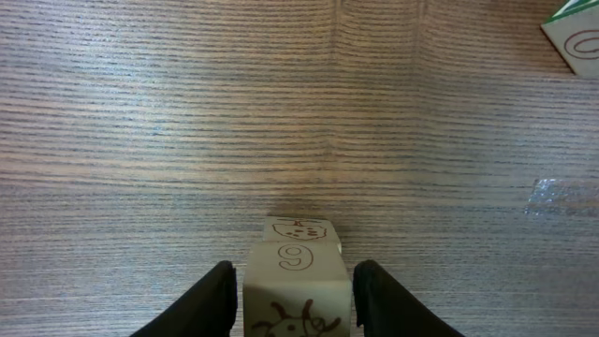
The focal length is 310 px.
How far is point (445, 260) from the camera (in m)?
0.15
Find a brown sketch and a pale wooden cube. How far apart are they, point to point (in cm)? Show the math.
Brown sketch: pixel (296, 253), depth ≈ 9.4 cm
Pale wooden cube: pixel (296, 281), depth ≈ 8.1 cm
Gap in the image plane ≈ 0.4 cm
Depth gap = 9.4 − 8.1 = 1.3 cm
Total distance = √(gap in the image plane² + depth gap²) = √(0.4² + 1.3²) = 1.4 cm
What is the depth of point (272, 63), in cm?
13.2
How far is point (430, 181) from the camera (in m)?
0.14
